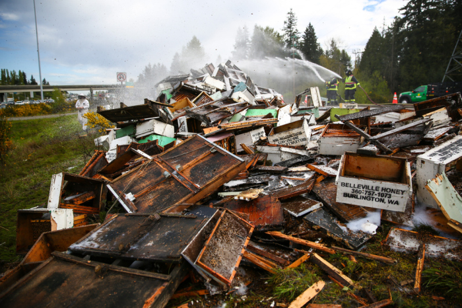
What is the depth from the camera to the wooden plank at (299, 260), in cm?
244.3
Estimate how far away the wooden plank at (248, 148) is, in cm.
548.8
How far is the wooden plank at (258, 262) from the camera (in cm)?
240.0
